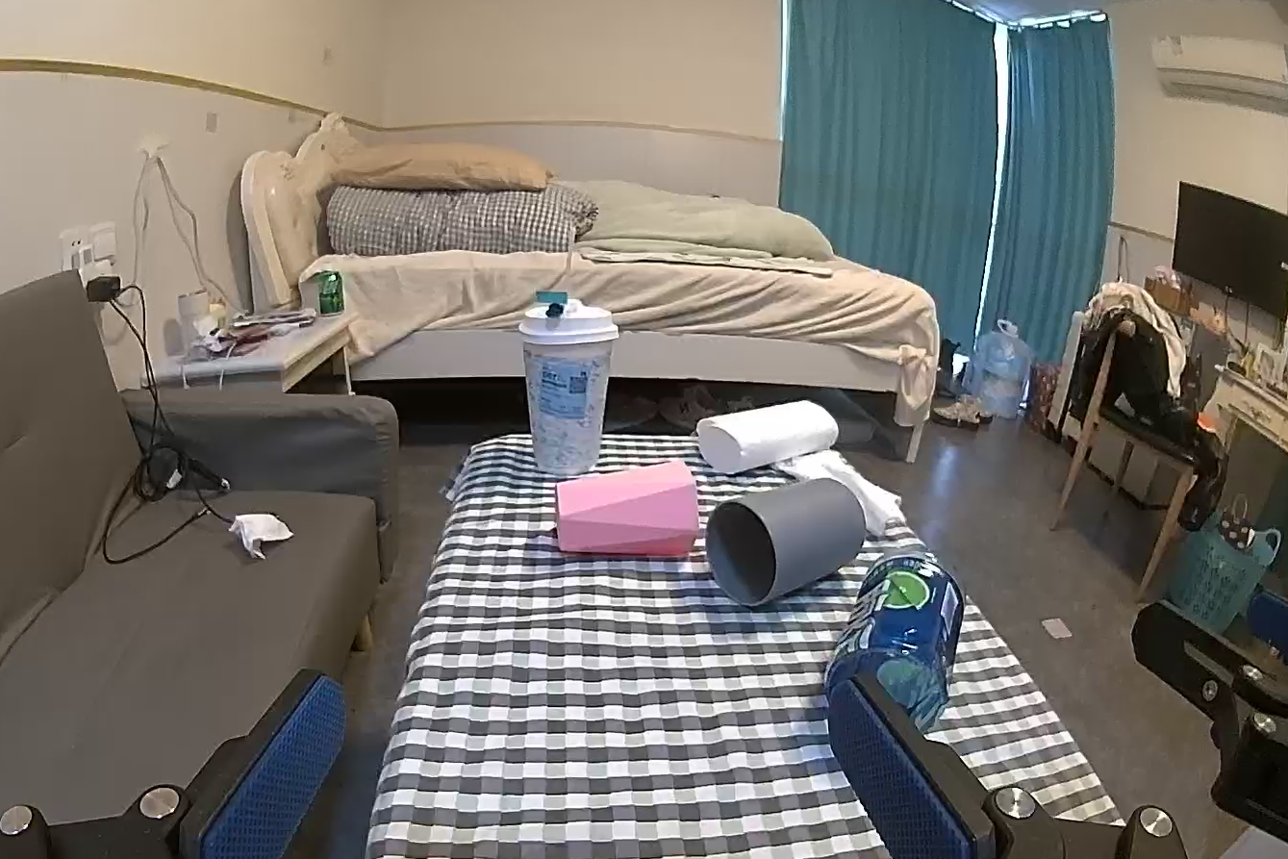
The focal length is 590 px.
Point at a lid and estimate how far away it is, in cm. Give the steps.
Position in the image: (568, 325)
Opposite edges: (525, 317), (612, 321)
Span in the image = √((612 - 525)² + (321 - 317)²) = 87 px
True span ≈ 7.4 cm
Distance from the camera = focal length · true span / span in the image = 590 · 7.4 / 87 = 50.2 cm
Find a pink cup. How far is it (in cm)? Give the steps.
Position in the image: (626, 509)
Opposite edges: (555, 509), (697, 509)
Span in the image = 697 - 555 = 142 px
True span ≈ 9.8 cm
Distance from the camera = focal length · true span / span in the image = 590 · 9.8 / 142 = 40.7 cm
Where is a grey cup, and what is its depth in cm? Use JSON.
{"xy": [785, 538], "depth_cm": 34.9}
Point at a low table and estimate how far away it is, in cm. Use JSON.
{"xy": [607, 764], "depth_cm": 26.9}
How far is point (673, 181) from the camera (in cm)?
275.0
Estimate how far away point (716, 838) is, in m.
0.232
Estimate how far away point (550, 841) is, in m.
0.230
